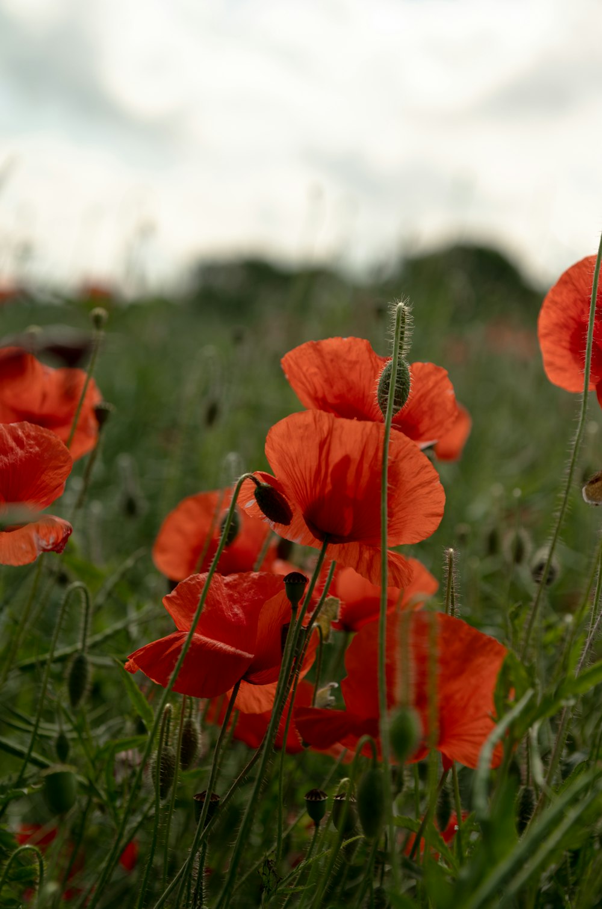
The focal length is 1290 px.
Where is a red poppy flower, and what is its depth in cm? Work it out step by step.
Position in the image: (453, 686)
Opposite edges: (297, 710), (498, 670)
Size in pixels = sqrt((498 - 297)^2 + (710 - 670)^2) = 205 px
True size: about 6.9 cm
Distance from the camera = focal length * true size / size in pixels = 1290 * 6.9 / 205 = 43.4 cm
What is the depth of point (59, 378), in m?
0.62
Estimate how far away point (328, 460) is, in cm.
45.7
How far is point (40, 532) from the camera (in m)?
0.47
